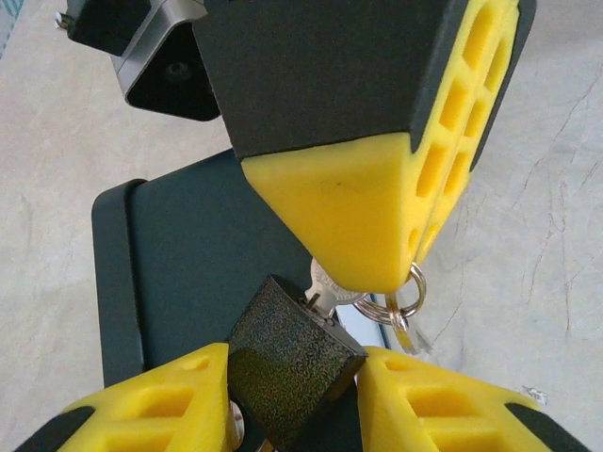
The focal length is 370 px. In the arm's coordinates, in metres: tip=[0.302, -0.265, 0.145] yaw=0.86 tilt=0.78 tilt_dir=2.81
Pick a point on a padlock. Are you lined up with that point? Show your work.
Padlock: at (287, 339)
Spot straight below the gripper: (299, 367)
Error right in the image ≈ 0.002 m
Error up in the image ≈ 0.007 m
Image right, in the arm's axes = (cos(yaw), sin(yaw)) = (cos(0.86), sin(0.86)) = (0.652, 0.758)
Image up, in the arm's axes = (-sin(yaw), cos(yaw)) = (-0.758, 0.652)
Move = error right × image right + error up × image up = 0.002 × (0.652, 0.758) + 0.007 × (-0.758, 0.652) = (-0.004, 0.006) m
Target = tip + move = (0.302, -0.265) + (-0.004, 0.006) = (0.298, -0.259) m
Distance to move = √((-0.004)² + 0.006²) = 0.007 m
Lined up (within 0.02 m)? 0.007 < 0.02, so yes
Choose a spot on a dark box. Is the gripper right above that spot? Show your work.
Dark box: at (179, 273)
Spot straight below the gripper: (299, 367)
Error right in the image ≈ -0.040 m
Error up in the image ≈ 0.026 m
Image right, in the arm's axes = (cos(yaw), sin(yaw)) = (cos(0.86), sin(0.86)) = (0.652, 0.758)
Image up, in the arm's axes = (-sin(yaw), cos(yaw)) = (-0.758, 0.652)
Move = error right × image right + error up × image up = -0.040 × (0.652, 0.758) + 0.026 × (-0.758, 0.652) = (-0.046, -0.013) m
Target = tip + move = (0.302, -0.265) + (-0.046, -0.013) = (0.256, -0.278) m
Distance to move = √((-0.046)² + (-0.013)²) = 0.048 m
Lined up (within 0.02 m)? 0.048 ≥ 0.02, so no
